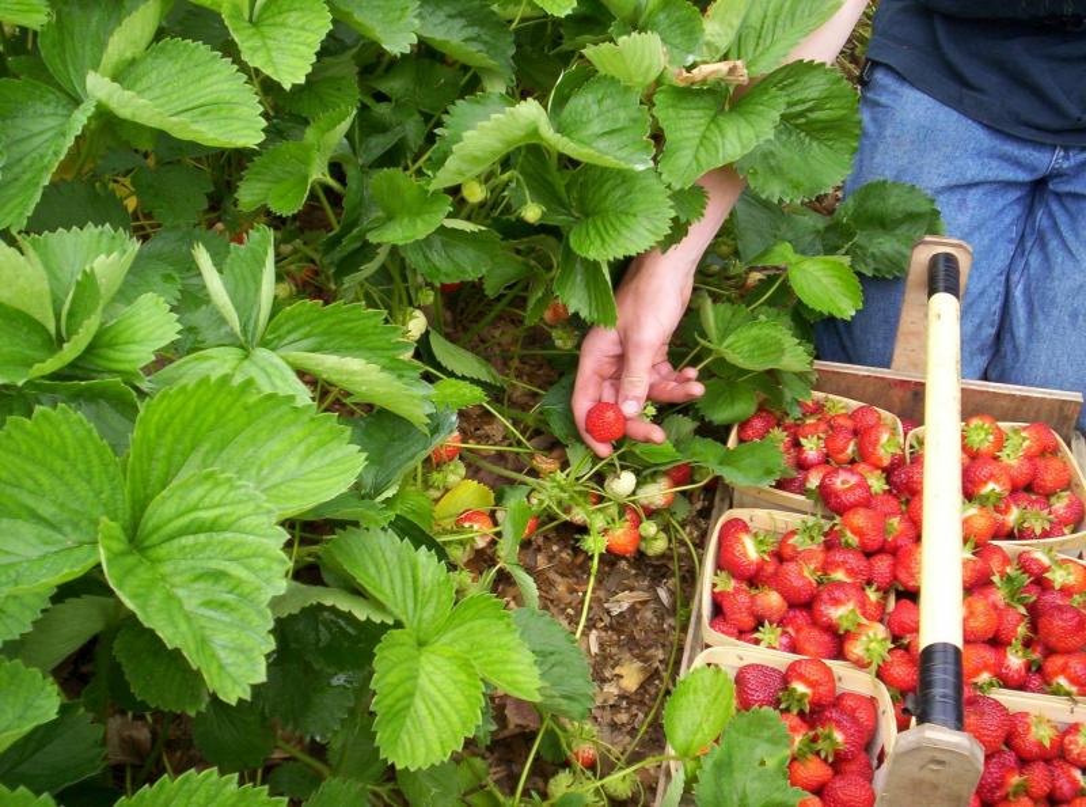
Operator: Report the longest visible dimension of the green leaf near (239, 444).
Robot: approx. 9.7 cm
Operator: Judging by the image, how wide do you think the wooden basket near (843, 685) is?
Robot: approx. 12.8 cm
